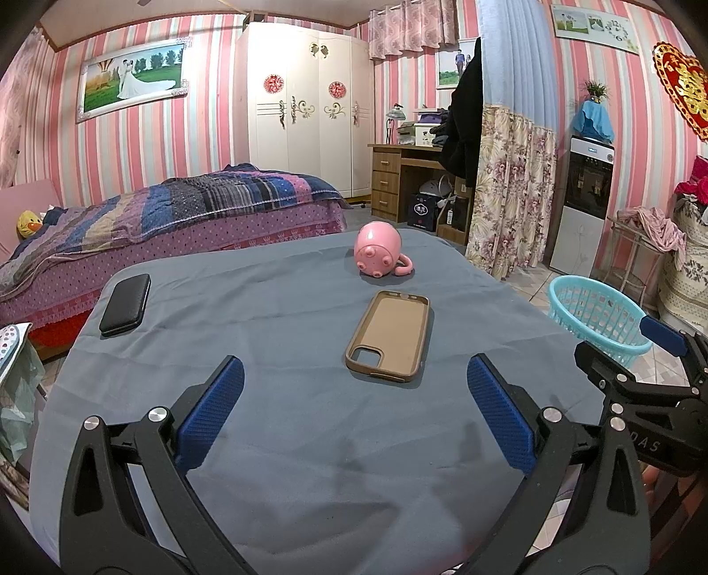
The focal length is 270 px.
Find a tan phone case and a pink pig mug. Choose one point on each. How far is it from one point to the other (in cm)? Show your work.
Tan phone case: pixel (392, 328), depth ≈ 32.3 cm
Pink pig mug: pixel (377, 246), depth ≈ 41.9 cm
Offset across the image ≈ 11.1 cm
Depth offset = 41.9 - 32.3 = 9.6 cm
Distance = √(offset across the image² + depth offset²) = √(11.1² + 9.6²) = 14.7 cm
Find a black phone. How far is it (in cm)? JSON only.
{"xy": [124, 312], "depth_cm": 30.6}
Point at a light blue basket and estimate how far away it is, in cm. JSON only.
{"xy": [586, 306], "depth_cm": 44.0}
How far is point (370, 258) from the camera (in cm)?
42.3
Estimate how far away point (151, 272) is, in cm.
43.2
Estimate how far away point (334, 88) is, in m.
2.485
